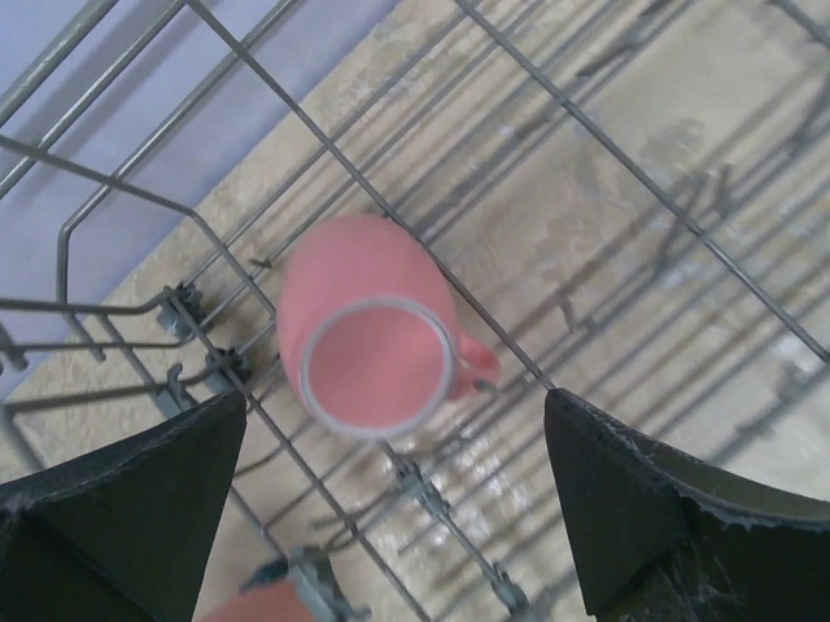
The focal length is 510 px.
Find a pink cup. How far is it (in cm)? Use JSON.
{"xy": [376, 350], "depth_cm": 17.9}
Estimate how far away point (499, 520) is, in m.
0.296
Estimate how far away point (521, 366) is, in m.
0.297
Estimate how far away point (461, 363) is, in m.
0.188
